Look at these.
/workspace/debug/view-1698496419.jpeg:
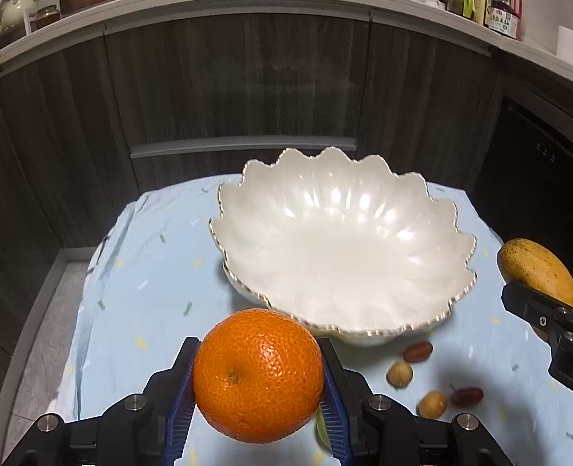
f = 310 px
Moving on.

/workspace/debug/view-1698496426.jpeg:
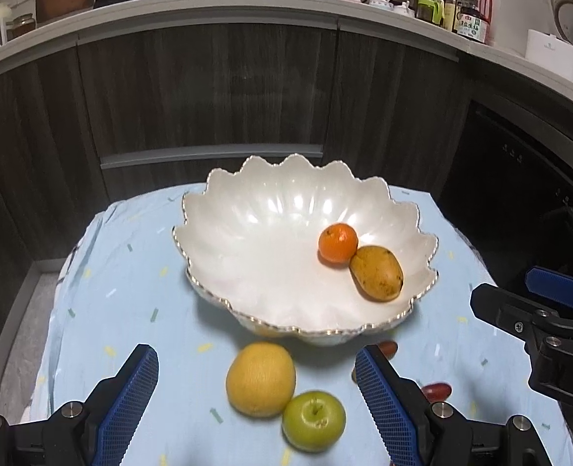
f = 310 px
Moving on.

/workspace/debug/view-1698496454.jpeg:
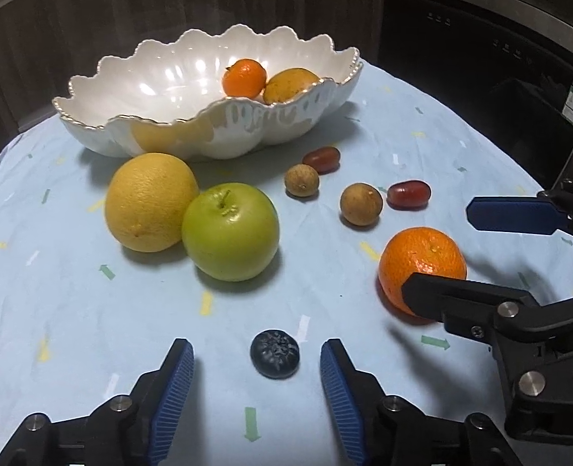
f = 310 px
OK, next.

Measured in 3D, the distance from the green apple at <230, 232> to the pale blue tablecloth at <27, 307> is 13.8 centimeters.
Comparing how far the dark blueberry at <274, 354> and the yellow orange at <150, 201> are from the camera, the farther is the yellow orange.
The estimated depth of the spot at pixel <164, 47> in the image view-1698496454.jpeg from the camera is 31.8 centimeters.
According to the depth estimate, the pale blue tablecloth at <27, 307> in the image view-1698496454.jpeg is 13.2 centimeters from the camera.
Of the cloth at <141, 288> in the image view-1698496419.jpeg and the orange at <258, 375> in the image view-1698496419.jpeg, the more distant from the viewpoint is the cloth.
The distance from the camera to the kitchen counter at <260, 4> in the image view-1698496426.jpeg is 50.2 centimeters.
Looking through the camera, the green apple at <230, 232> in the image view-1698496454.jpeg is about 13.0 centimeters away.
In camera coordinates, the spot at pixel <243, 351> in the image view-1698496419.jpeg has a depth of 8.6 centimeters.
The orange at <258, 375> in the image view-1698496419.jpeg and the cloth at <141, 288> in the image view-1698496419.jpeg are 26.0 centimeters apart.
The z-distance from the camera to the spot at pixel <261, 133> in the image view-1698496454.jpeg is 19.2 centimeters.
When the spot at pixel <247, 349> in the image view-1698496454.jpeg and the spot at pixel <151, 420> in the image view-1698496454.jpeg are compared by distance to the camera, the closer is the spot at pixel <151, 420> in the image view-1698496454.jpeg.
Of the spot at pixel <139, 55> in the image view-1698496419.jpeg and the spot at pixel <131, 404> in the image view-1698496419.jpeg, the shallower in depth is the spot at pixel <131, 404> in the image view-1698496419.jpeg.
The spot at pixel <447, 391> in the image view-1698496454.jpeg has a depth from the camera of 11.5 centimeters.
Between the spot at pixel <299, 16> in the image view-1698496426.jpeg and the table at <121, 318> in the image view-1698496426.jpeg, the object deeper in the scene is the spot at pixel <299, 16> in the image view-1698496426.jpeg.
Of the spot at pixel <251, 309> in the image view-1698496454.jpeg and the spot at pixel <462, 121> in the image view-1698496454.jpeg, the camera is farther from the spot at pixel <462, 121> in the image view-1698496454.jpeg.
